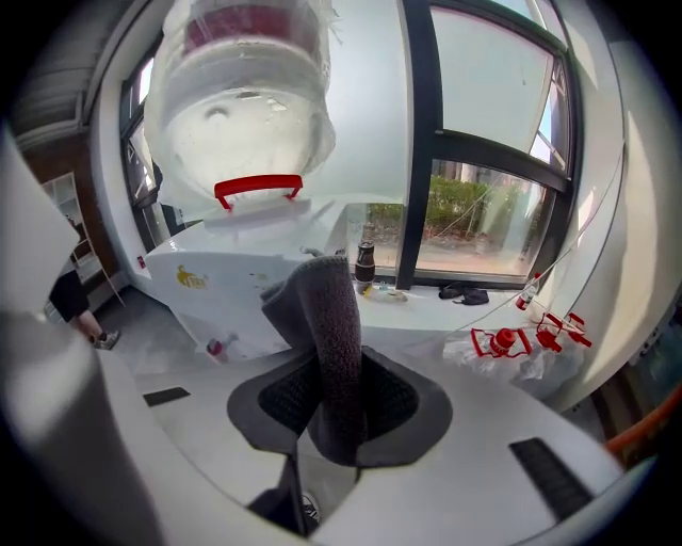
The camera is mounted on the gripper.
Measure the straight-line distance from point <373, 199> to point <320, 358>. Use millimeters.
709
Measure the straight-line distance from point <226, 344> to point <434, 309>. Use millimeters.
764
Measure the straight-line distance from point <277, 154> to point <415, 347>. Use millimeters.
784
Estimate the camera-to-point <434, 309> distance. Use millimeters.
667
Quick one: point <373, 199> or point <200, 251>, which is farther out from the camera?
point <373, 199>
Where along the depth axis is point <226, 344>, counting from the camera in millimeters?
236
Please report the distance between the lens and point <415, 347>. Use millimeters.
636
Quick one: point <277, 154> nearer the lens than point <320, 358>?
nope
